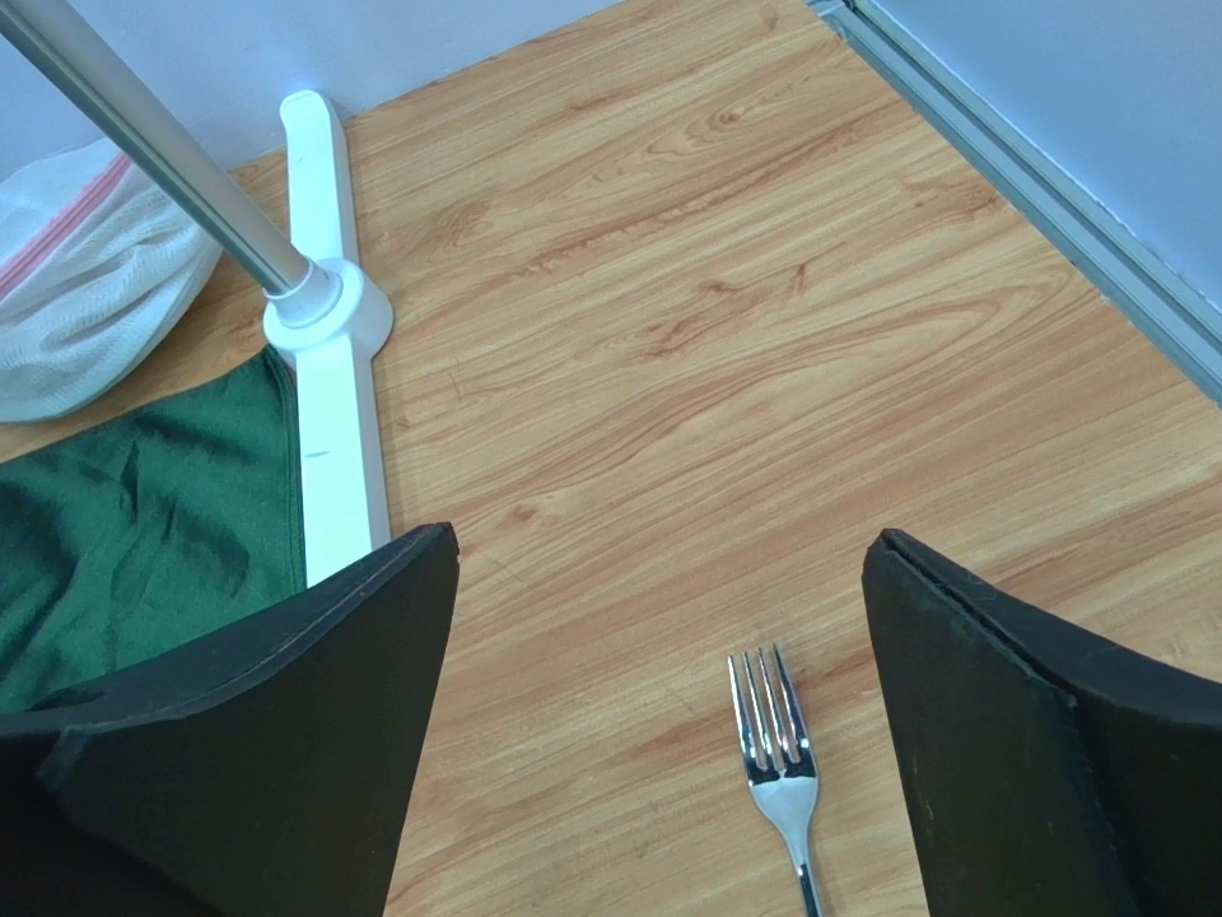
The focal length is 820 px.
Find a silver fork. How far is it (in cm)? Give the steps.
Location: (779, 766)
Edge pixels: (750, 790), (817, 776)
Size in pixels = √((817 − 750)² + (790 − 776)²) = 68 px
True size ≈ 2.3 cm
Depth = focal length × true size ÷ size in pixels = 820 × 2.3 ÷ 68 = 27.7 cm
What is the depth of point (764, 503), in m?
0.325
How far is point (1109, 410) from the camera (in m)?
0.318
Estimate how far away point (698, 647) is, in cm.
30.0
